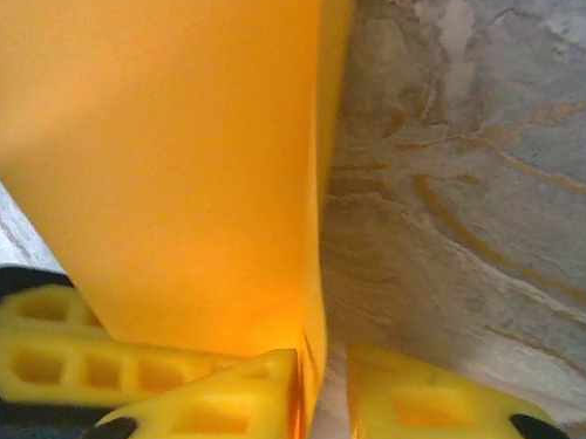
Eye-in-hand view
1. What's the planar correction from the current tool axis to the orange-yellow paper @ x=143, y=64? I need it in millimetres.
34 to the left; 57 up
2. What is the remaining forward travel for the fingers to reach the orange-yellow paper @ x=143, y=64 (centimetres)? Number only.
2.0
